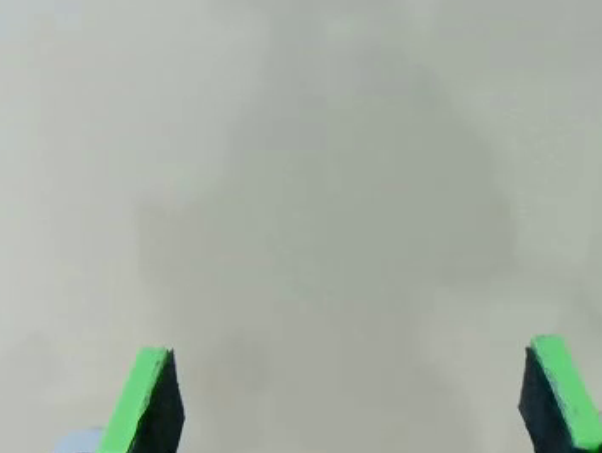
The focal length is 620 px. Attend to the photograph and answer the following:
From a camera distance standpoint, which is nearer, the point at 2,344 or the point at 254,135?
the point at 254,135

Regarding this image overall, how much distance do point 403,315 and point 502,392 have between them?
53mm

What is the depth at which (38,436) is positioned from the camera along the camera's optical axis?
0.281 m

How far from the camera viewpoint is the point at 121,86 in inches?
11.02

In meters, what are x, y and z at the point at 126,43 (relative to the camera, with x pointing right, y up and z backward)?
(-0.085, 0.087, -0.281)

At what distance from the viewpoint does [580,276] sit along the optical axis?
237 millimetres

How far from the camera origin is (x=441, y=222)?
0.249 meters

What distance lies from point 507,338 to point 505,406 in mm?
29

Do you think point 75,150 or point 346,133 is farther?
point 75,150

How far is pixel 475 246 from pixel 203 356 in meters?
0.126

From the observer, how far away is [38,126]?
0.945 ft

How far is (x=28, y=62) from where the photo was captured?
292mm

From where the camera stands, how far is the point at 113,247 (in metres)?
0.277

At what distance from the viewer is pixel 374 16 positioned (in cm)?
25.8

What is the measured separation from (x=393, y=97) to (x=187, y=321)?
132mm

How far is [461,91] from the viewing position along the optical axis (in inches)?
9.82

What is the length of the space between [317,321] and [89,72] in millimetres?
161

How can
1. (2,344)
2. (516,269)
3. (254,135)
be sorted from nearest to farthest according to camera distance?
1. (516,269)
2. (254,135)
3. (2,344)

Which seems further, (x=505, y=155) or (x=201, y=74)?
(x=201, y=74)

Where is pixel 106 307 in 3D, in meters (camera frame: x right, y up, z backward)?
(-0.091, -0.038, -0.276)

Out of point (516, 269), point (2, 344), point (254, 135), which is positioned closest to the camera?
point (516, 269)

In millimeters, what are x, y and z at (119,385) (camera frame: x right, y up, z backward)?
(-85, -74, -274)

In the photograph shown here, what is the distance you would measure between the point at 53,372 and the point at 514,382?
21.3 cm
